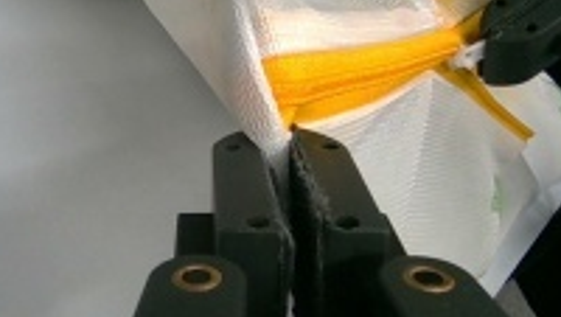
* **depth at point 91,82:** 0.17 m.
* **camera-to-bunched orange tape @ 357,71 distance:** 0.15 m.
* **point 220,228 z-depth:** 0.08 m.
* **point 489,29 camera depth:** 0.19 m.
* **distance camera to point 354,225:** 0.08 m.
